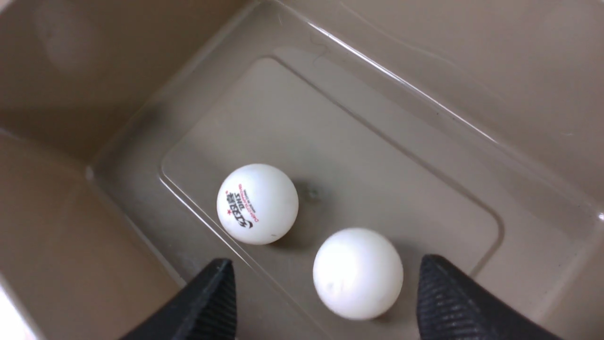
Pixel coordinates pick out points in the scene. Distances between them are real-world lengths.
How distant is the spot at column 177, row 269 from the spot at column 511, row 177? Answer: 0.179 m
Estimate how far from the lens the spot at column 87, row 199 is. Answer: 0.236 m
checking depth order, the spot at column 201, row 147 or the spot at column 511, row 177 nearer the camera? Answer: the spot at column 511, row 177
Between the spot at column 148, row 54 and the spot at column 201, row 239, what's the distance? Answer: 0.114 m
